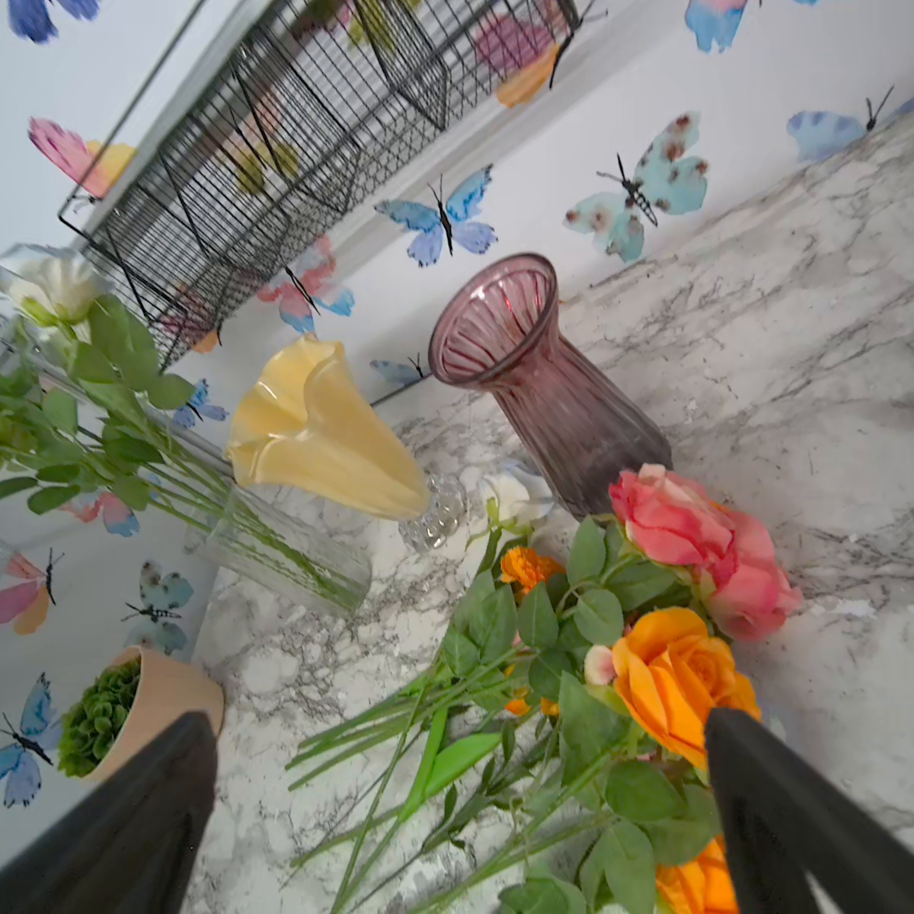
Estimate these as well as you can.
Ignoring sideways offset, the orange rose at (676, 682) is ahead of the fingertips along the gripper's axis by 0.12 m.
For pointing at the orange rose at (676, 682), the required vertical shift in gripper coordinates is down.
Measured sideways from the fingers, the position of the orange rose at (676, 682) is 0.11 m right.
